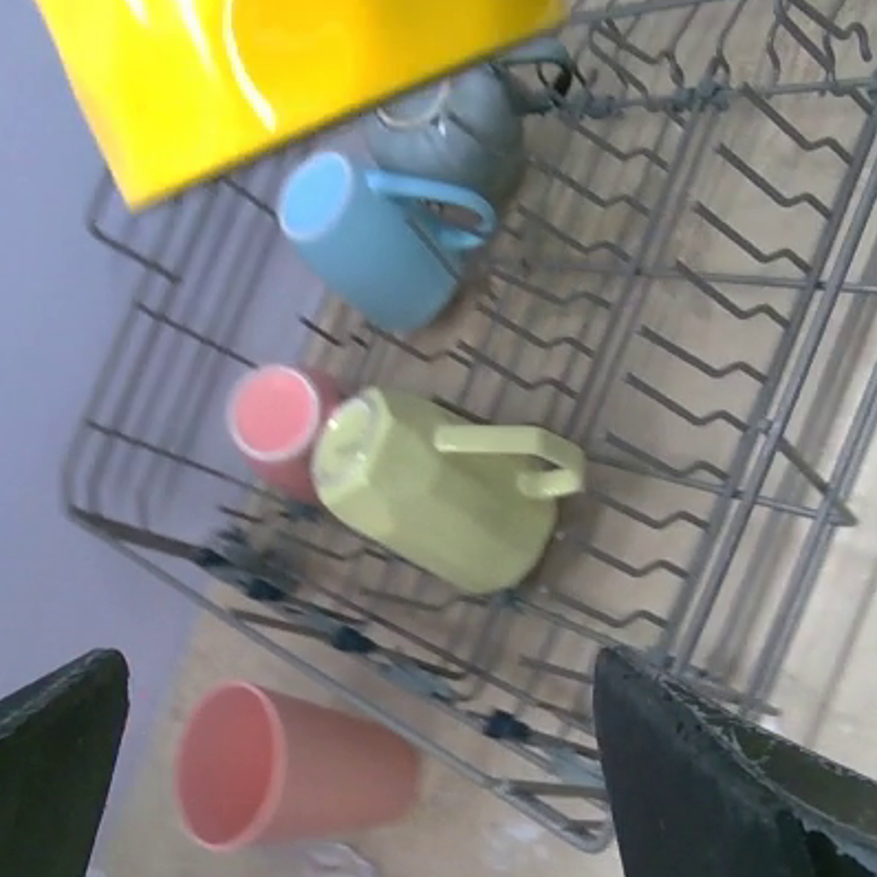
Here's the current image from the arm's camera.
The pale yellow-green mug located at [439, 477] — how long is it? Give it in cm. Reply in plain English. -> The object referred to as the pale yellow-green mug located at [439, 477] is roughly 12.8 centimeters long.
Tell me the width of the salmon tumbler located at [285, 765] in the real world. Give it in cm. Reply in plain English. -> The real-world width of the salmon tumbler located at [285, 765] is close to 7.3 centimeters.
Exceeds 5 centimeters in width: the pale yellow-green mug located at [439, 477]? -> Yes
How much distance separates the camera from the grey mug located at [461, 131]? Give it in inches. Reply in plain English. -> The distance from the camera to the grey mug located at [461, 131] is 19.9 inches.
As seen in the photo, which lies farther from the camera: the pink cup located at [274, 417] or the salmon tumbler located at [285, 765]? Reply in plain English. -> Between the pink cup located at [274, 417] and the salmon tumbler located at [285, 765], the one lying at greater depth is the pink cup.
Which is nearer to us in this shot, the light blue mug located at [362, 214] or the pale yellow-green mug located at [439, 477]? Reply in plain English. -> Checking the light blue mug located at [362, 214] against the pale yellow-green mug located at [439, 477], the one with less depth is the pale yellow-green mug.
